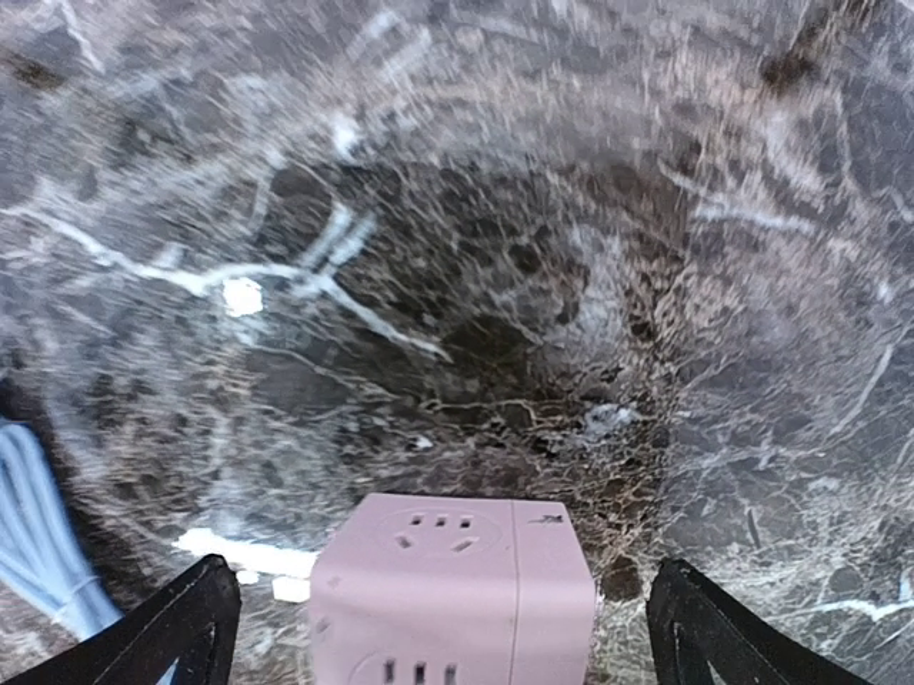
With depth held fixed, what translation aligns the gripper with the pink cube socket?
Correction is 0.1 centimetres to the left and 0.6 centimetres up.

